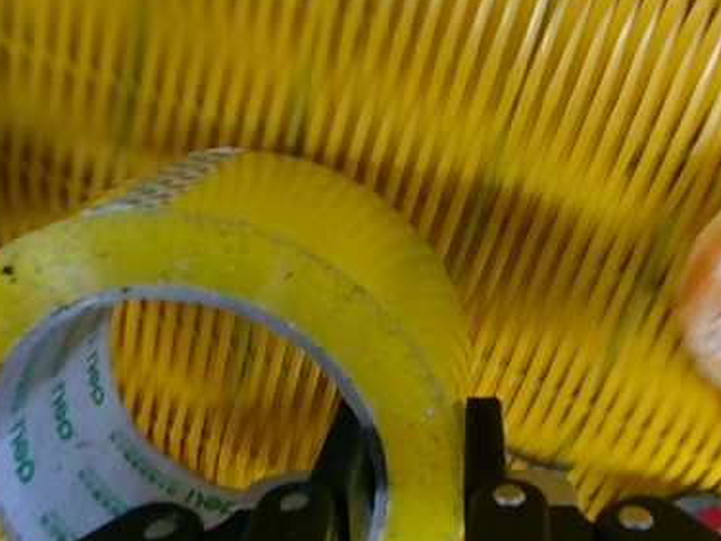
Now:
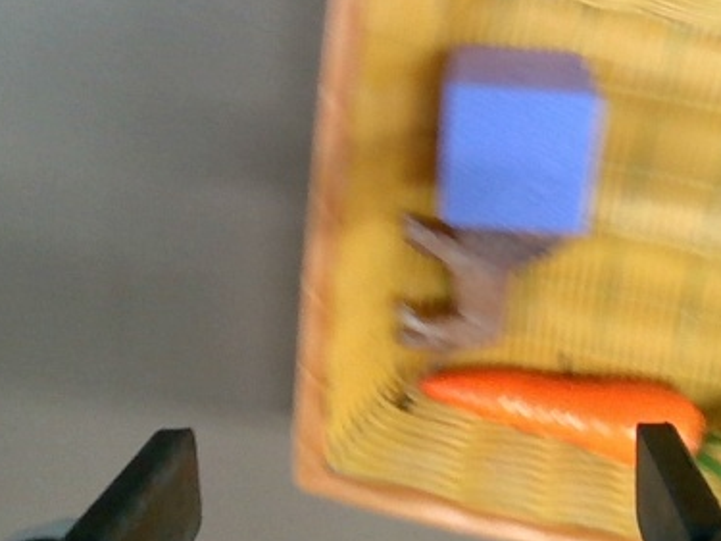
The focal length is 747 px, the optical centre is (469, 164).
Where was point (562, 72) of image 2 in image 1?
out of view
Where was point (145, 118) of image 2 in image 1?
out of view
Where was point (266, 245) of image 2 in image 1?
out of view
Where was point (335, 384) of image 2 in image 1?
out of view
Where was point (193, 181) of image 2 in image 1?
out of view
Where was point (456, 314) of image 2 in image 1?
out of view
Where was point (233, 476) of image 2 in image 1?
out of view
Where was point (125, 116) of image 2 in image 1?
out of view
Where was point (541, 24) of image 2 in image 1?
out of view
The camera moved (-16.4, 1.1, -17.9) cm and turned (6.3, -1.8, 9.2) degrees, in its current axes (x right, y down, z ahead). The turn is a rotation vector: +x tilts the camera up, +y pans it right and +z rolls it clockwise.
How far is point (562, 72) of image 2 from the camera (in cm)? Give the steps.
Same point in image 1: out of view, so can't triangulate
Depth ≈ 31.1 cm
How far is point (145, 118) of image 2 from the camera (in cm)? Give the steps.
Same point in image 1: out of view, so can't triangulate
Depth ≈ 37.8 cm
